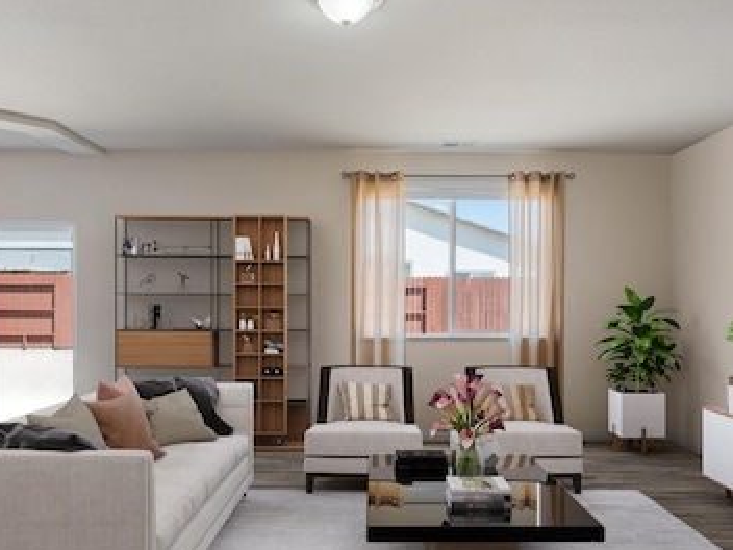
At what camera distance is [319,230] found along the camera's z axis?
7.25 metres

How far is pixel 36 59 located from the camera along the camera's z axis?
457 centimetres

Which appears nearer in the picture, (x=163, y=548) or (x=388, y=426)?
(x=163, y=548)

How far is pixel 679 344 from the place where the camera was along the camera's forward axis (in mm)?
6972

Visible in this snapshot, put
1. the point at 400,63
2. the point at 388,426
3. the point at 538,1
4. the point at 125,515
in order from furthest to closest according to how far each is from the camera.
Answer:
the point at 388,426
the point at 400,63
the point at 538,1
the point at 125,515

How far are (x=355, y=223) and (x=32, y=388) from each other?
351 centimetres

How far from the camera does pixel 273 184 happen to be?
729cm

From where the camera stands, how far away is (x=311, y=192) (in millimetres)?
7267

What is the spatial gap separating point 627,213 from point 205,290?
4138 millimetres

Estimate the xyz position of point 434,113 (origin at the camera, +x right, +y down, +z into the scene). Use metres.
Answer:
(0.52, -1.22, 5.76)

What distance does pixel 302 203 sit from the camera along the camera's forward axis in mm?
7269

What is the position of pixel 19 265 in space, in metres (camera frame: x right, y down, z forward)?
(-3.33, -0.08, 7.38)

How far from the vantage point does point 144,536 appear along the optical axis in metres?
2.66

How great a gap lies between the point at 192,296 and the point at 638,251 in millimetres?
4323

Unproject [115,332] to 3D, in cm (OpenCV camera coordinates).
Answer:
(-232, 54, 706)

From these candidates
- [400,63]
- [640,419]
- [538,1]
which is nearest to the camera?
[538,1]

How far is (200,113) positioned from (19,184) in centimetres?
256

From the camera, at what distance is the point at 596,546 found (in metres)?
3.99

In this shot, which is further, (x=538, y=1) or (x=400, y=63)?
(x=400, y=63)

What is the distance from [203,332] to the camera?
6.87 m

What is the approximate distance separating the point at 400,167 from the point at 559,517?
14.7 ft

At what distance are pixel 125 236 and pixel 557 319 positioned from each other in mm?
4175

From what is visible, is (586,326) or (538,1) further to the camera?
(586,326)
